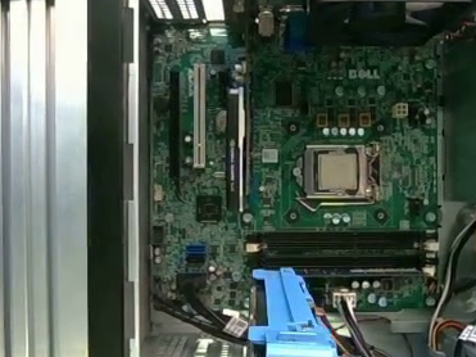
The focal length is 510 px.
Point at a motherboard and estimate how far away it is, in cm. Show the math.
Pixel: (294, 158)
Edges: (153, 167), (438, 170)
Apparent span = √((438 − 153)² + (170 − 167)²) = 285 px
Physical span ≈ 24.4 cm
Depth = focal length × physical span ÷ apparent span = 510 × 24.4 ÷ 285 = 43.7 cm
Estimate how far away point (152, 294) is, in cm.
42.9
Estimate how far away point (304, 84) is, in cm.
43.4
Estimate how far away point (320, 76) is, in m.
0.43
